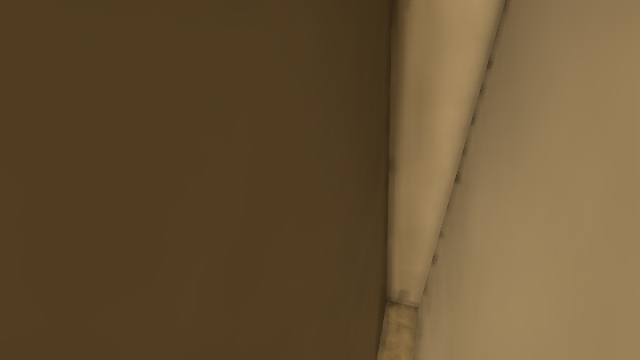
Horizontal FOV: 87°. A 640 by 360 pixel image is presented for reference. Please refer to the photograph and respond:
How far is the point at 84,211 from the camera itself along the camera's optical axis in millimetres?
86

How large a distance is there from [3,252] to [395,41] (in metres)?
0.637

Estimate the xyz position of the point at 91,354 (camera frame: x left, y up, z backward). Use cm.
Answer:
(6.4, -4.9, -9.4)

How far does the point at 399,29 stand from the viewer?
1.942ft

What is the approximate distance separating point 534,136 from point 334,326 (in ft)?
1.063

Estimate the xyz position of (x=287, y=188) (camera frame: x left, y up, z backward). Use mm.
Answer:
(21, -6, -219)

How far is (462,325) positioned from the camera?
49.6 cm

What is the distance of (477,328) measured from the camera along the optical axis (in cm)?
40.0

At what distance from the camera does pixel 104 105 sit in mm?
88

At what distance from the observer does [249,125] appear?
0.528 ft

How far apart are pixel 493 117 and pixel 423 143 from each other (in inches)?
12.70

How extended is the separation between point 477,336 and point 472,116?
1.503 ft

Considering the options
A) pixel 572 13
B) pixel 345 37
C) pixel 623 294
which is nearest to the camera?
pixel 623 294

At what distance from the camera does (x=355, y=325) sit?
2.172 ft

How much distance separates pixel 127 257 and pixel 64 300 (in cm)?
1.9

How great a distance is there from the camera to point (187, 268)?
0.130 meters

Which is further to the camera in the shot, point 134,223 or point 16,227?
point 134,223

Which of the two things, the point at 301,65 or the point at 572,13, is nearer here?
the point at 301,65

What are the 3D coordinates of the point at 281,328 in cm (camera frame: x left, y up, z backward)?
(2.8, -10.8, -24.4)

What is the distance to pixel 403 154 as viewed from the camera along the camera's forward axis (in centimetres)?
85.1

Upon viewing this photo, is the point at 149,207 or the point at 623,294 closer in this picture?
the point at 149,207

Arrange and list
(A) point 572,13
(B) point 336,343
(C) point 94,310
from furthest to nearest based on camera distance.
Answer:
(B) point 336,343, (A) point 572,13, (C) point 94,310

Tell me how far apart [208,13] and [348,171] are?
0.292m
